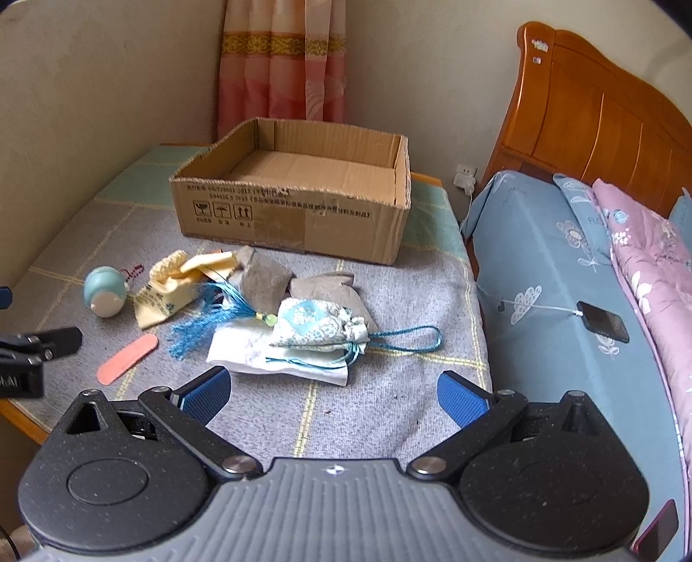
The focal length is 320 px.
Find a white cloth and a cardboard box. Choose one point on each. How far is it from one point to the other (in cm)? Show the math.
White cloth: at (241, 348), depth ≈ 23.6 cm
Cardboard box: at (253, 196), depth ≈ 30.1 cm
Gap across the image ≈ 13.9 cm
Depth gap = 30.1 - 23.6 = 6.5 cm
Total distance = √(gap across the image² + depth gap²) = √(13.9² + 6.5²) = 15.3 cm
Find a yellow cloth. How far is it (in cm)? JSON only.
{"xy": [176, 278], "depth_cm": 28.5}
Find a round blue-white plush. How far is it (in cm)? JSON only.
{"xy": [107, 289], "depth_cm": 23.9}
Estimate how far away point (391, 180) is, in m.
0.47
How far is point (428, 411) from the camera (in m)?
0.24
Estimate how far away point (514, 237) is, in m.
0.81
